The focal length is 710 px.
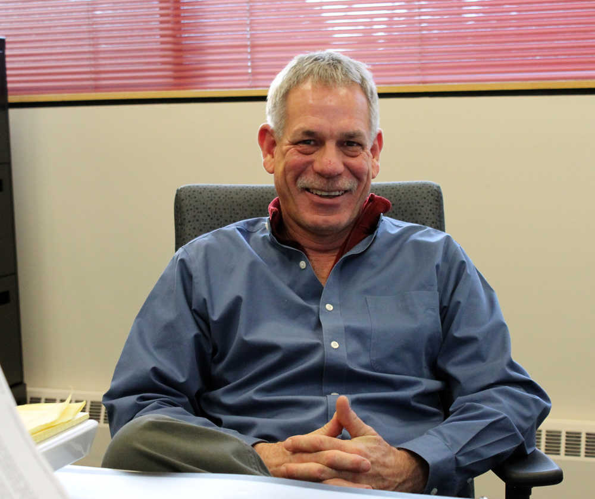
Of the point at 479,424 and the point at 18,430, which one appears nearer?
the point at 18,430

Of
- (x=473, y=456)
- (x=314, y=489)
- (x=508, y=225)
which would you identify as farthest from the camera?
(x=508, y=225)

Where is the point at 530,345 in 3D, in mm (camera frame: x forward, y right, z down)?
(2189, 723, 299)

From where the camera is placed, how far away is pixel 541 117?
2.12m

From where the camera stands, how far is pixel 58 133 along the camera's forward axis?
252cm

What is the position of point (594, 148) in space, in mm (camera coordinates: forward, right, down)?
(2096, 883, -300)

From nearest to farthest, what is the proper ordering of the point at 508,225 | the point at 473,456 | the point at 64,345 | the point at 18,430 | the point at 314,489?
the point at 18,430 → the point at 314,489 → the point at 473,456 → the point at 508,225 → the point at 64,345

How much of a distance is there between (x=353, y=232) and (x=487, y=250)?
84 centimetres

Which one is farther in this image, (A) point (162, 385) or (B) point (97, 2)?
(B) point (97, 2)

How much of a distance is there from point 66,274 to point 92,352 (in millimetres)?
298

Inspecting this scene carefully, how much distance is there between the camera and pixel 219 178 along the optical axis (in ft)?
7.77

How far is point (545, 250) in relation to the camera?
2156 millimetres

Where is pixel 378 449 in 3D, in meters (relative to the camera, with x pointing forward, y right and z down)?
(1.17, 0.13, 0.33)

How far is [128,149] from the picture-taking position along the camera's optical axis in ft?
8.04

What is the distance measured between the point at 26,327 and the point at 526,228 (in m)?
1.81

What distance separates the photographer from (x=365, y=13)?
2285mm

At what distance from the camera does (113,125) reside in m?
2.46

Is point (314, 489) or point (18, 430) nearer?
point (18, 430)

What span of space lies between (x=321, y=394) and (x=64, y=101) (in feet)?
5.44

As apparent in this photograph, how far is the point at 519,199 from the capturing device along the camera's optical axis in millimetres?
2158

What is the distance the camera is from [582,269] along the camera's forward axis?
2.14 m

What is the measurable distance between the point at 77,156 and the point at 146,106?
0.32 m

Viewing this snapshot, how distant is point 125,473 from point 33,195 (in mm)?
2004
